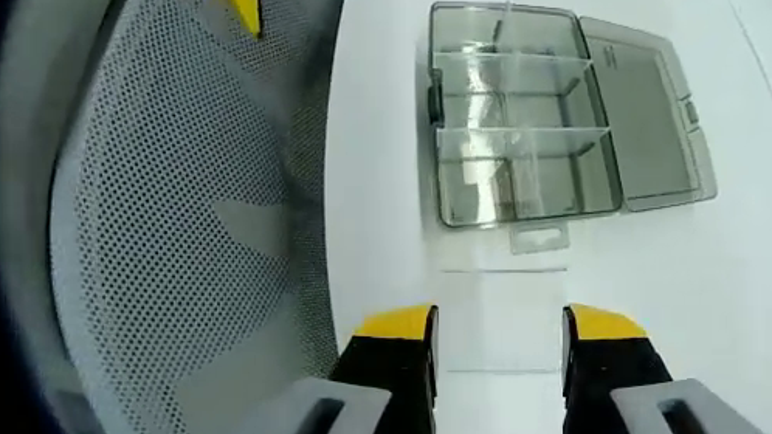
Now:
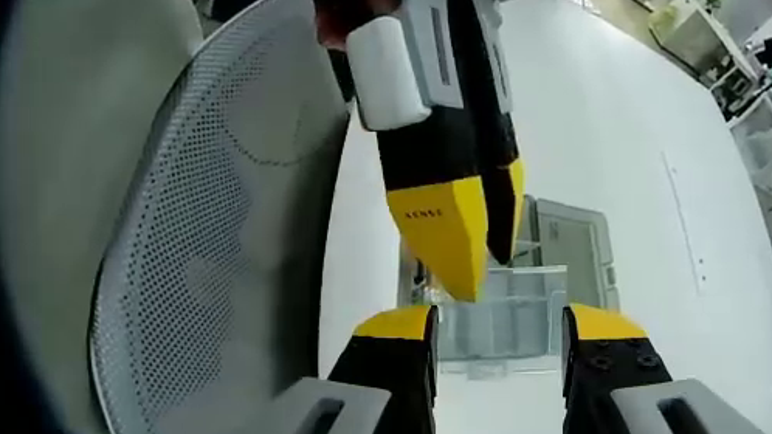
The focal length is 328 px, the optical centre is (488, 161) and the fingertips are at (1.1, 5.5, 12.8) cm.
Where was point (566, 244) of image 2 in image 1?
[629, 73]
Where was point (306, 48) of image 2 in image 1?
out of view
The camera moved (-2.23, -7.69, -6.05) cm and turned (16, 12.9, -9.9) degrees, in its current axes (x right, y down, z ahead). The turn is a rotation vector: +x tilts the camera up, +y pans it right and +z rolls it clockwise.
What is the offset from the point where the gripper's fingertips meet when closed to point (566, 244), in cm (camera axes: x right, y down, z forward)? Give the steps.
Match in image 1: (629, 73)
Lens distortion: too large to triangulate
Depth ≈ 35.9 cm
Right of the camera ≈ 9.0 cm
Down from the camera ≈ 9.5 cm
From the fingertips = (right, down, depth) − fingertips = (9.0, 9.5, 35.9) − (1.1, 5.5, 12.8) = (7.9, 4.0, 23.1) cm
Would the fingertips close on that exact spot? no
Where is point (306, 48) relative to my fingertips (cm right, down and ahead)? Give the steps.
Match in image 1: out of view, so can't triangulate
Depth ≈ 24.1 cm
Right of the camera ≈ -15.8 cm
Down from the camera ≈ -9.8 cm
From the fingertips = (right, down, depth) − fingertips = (-15.8, -9.8, 24.1) − (1.1, 5.5, 12.8) = (-16.9, -15.3, 11.3) cm
Would the fingertips close on that exact spot? no
